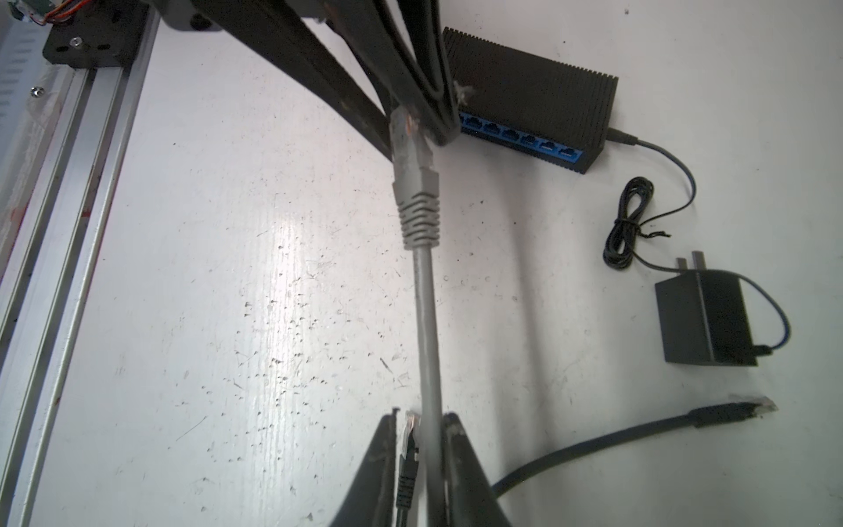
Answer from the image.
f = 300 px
Sweeping across the picture rightward, which of the switch located at 525,87 or the black cube adapter located at 705,319 gets touched first?
Answer:
the switch
Reading the picture as a north-up map, is the switch located at 525,87 further north than the black cube adapter located at 705,319?
Answer:
yes
From the camera's view, to which side is the switch located at 525,87 displaced from the gripper, left or right?
Answer:
right
